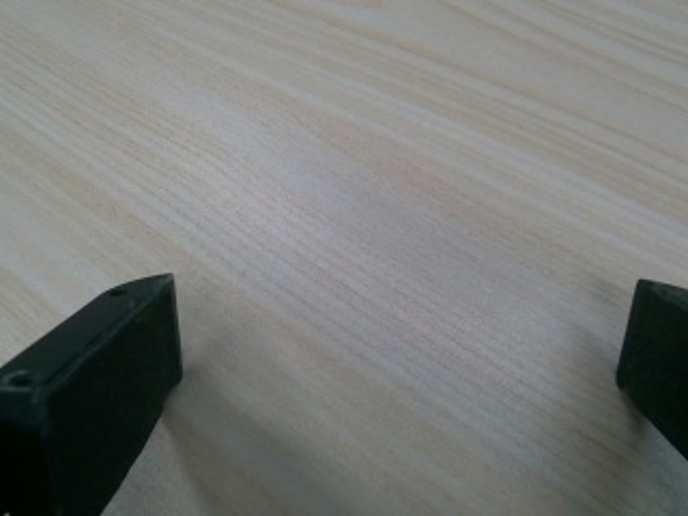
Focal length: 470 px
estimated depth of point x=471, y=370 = 4 in
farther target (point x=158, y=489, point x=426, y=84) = Point x=426, y=84
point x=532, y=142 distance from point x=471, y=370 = 3 in
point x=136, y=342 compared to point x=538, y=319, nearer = Point x=136, y=342
